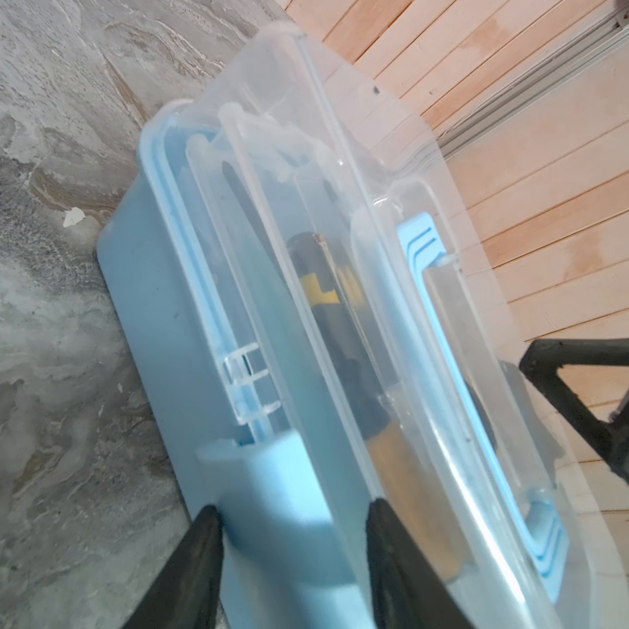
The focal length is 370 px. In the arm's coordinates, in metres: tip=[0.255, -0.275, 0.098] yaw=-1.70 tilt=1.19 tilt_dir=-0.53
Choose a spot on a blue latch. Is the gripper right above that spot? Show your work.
Blue latch: pixel (273, 486)
Spot straight below the gripper: (292, 524)
Offset right in the image ≈ -0.011 m
Offset up in the image ≈ 0.008 m
Image right, in the arm's axes = (cos(yaw), sin(yaw)) = (cos(-1.70), sin(-1.70)) = (-0.129, -0.992)
Image up, in the arm's axes = (-sin(yaw), cos(yaw)) = (0.992, -0.129)
Move = offset right · image right + offset up · image up = -0.011 · (-0.129, -0.992) + 0.008 · (0.992, -0.129) = (0.009, 0.010) m
Target = tip + move = (0.255, -0.275) + (0.009, 0.010) = (0.264, -0.265) m
Distance to move = √(0.009² + 0.010²) = 0.013 m
Lined up (within 0.02 m)? 0.013 < 0.02, so yes
